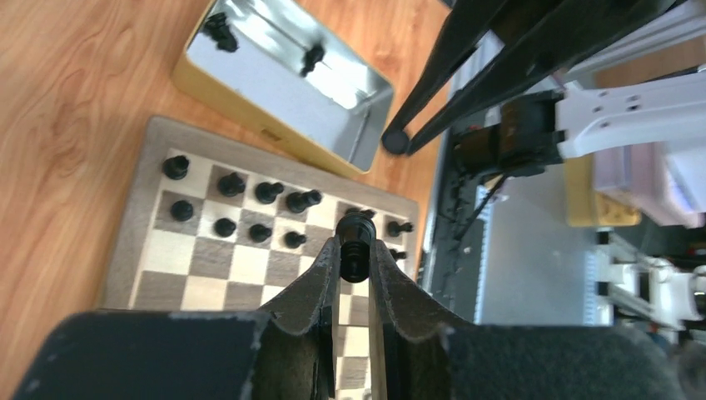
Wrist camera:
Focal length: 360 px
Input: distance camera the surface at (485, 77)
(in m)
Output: 0.150 metres
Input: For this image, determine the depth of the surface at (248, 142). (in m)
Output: 0.337 metres
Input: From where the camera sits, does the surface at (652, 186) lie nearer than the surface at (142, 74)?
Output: No
